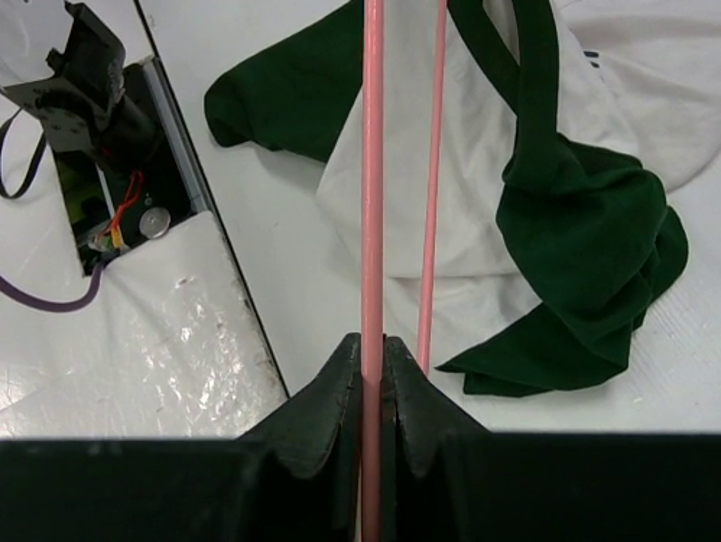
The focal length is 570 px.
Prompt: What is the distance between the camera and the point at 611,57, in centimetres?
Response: 43.1 cm

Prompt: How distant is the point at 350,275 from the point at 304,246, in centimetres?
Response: 4.9 cm

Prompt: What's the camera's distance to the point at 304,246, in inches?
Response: 18.4 in

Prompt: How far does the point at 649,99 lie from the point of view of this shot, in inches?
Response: 16.5 in

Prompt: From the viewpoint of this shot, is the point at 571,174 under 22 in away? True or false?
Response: True

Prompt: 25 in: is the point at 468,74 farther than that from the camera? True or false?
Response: False

